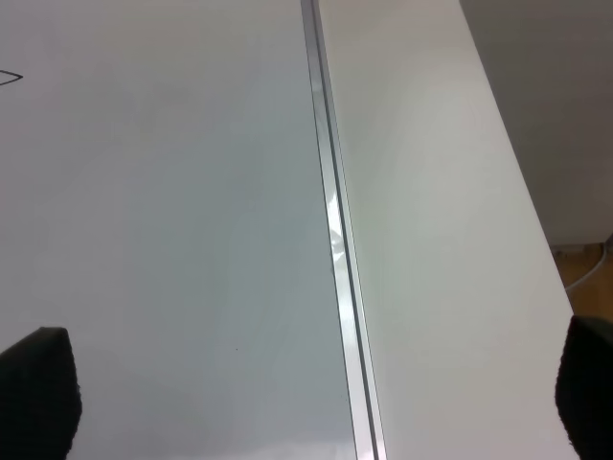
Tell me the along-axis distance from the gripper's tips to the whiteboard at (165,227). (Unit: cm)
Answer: The forward distance from the fingertips along the gripper's pointing direction to the whiteboard at (165,227) is 31.1 centimetres.
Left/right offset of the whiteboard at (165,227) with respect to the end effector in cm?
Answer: Laterally, the whiteboard at (165,227) lies away from the gripper tips by 10.1 centimetres left.
